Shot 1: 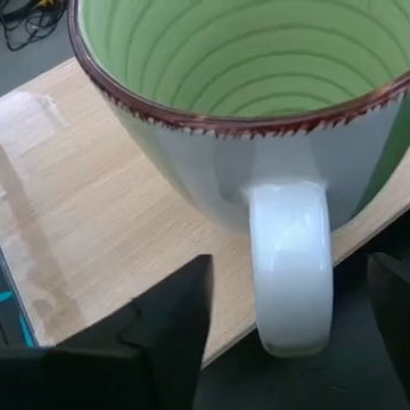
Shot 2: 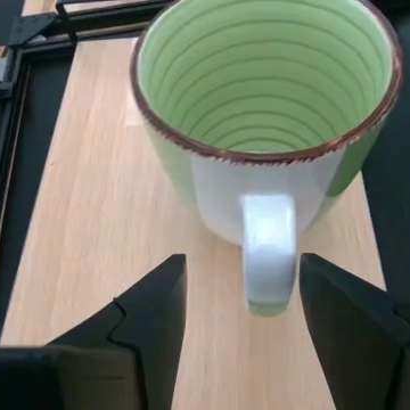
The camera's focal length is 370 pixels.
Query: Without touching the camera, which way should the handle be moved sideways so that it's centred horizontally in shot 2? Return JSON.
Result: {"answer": "left"}
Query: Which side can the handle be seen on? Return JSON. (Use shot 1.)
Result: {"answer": "right"}
